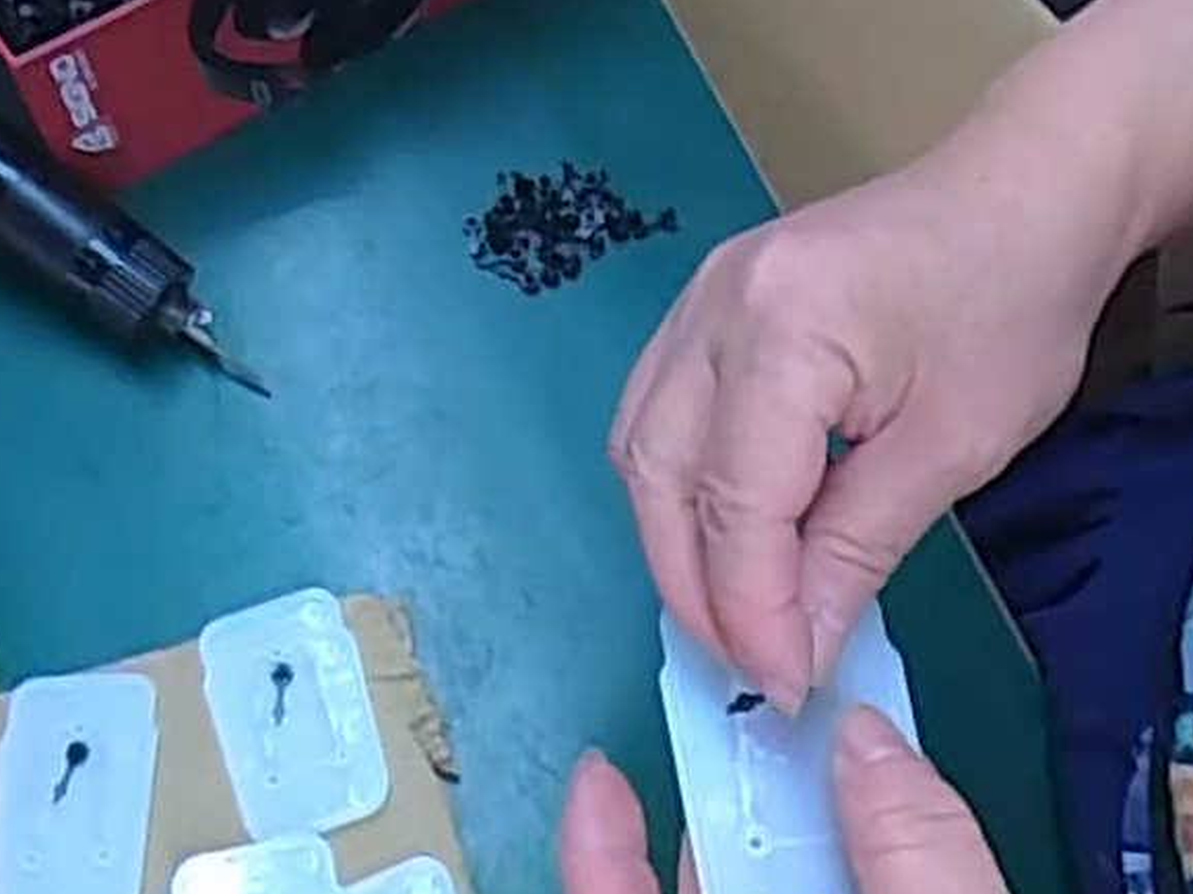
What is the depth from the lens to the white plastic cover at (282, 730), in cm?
43.7
